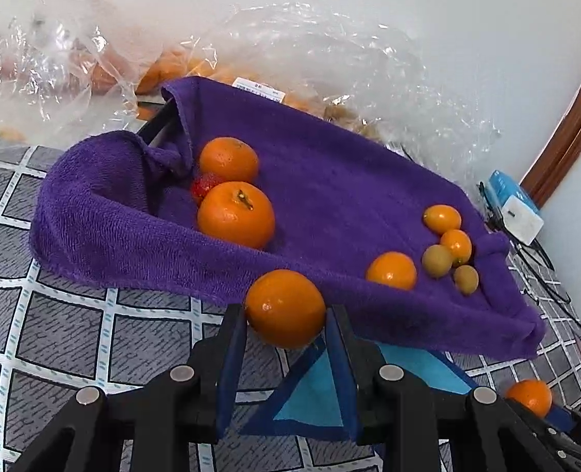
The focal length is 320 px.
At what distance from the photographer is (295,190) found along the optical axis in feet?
0.807

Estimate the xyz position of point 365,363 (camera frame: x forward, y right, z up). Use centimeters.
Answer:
(8.2, 2.1, -3.6)

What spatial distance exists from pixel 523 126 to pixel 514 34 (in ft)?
0.646

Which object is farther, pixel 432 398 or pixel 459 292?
pixel 459 292

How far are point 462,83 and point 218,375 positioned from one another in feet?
1.787

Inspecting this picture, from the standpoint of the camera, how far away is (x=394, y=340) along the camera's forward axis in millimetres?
176

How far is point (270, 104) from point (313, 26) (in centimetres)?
11.7

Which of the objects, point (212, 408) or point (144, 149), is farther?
point (144, 149)

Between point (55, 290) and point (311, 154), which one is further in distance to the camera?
point (311, 154)

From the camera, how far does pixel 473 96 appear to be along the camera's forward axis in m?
0.441

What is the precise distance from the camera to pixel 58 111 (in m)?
0.176

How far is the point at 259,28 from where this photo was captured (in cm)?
30.0

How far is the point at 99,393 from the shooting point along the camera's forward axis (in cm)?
6.2

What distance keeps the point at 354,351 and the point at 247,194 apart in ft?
0.327

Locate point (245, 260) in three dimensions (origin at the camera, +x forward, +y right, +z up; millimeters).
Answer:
(136, -19, -11)

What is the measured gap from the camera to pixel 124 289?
136 millimetres

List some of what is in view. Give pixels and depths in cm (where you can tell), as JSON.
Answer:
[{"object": "red strawberry", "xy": [203, 185]}, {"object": "small mandarin", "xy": [285, 306], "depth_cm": 11.4}]

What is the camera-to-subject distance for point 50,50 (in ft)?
0.572
